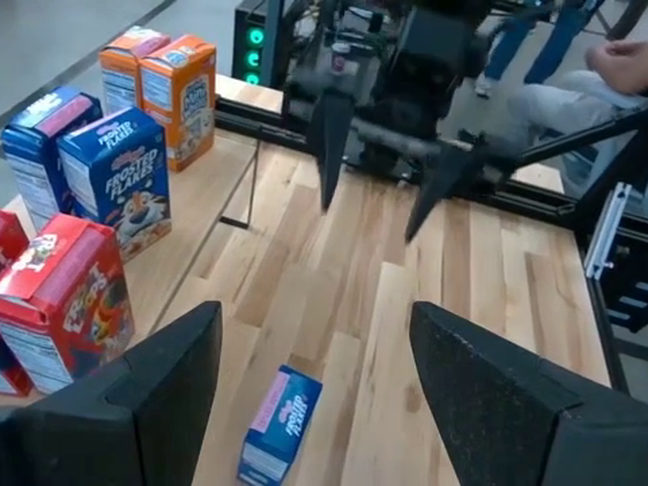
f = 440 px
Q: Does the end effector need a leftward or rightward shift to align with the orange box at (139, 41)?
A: I'd say left.
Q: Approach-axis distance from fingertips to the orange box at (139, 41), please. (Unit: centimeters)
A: About 38.0 cm.
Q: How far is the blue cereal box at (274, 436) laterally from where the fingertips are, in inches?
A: That's 0.7 in left.
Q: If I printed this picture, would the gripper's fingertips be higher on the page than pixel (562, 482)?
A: Yes.
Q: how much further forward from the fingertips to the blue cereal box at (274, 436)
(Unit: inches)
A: Around 6.9 in forward.
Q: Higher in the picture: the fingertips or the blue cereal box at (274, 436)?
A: In the picture, the fingertips appear higher than the blue cereal box at (274, 436).
